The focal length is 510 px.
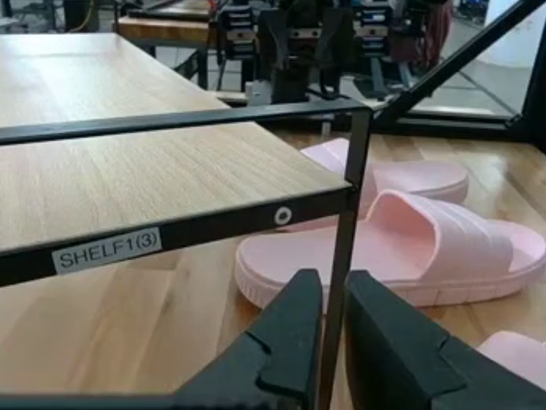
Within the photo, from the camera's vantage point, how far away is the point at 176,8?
2.050 metres

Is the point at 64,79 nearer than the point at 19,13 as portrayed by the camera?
Yes

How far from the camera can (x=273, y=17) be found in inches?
21.60

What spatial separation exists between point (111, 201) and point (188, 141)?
0.233ft

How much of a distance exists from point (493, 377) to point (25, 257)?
0.438 feet

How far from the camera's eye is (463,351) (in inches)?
2.65

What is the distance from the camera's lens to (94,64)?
0.386 m

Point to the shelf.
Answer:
(24, 125)

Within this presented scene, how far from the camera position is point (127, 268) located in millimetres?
409

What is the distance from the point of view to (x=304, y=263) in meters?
0.371

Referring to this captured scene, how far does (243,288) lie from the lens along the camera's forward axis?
0.363m

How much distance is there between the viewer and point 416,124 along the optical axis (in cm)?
75.2

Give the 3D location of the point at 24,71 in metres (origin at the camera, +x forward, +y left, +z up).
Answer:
(0.356, 0.172, 0.093)

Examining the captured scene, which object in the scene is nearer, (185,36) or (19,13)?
(185,36)

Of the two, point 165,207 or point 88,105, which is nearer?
point 165,207

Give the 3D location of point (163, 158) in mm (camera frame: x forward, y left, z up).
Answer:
(223, 47, 20)

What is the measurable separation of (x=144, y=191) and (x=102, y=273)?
23.2 cm
